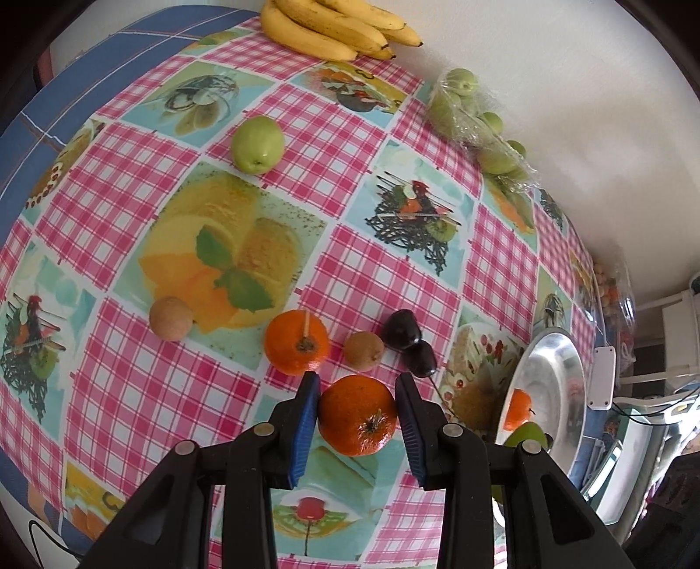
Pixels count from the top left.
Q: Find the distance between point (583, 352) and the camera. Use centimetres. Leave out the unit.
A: 33.2
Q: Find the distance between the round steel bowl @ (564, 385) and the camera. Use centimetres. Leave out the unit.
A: 27.8
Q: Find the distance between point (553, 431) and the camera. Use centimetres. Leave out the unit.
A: 26.5
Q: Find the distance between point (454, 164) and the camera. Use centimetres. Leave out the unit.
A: 26.0
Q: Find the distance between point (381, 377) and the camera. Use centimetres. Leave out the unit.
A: 18.6
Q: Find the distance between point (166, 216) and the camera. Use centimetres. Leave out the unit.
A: 14.5
